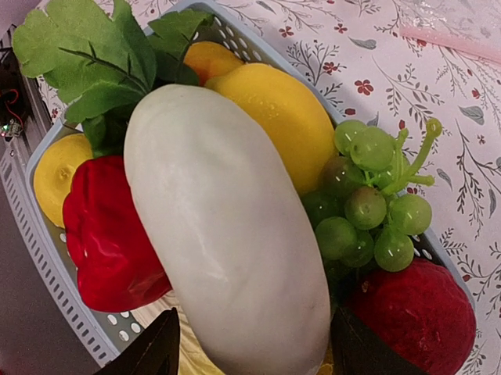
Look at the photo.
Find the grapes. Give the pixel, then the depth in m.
(368, 211), 0.10 m

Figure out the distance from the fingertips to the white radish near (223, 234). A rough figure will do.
It measures 0.05 m.

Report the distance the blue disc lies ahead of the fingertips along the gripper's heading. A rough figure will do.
This photo doesn't show any blue disc.

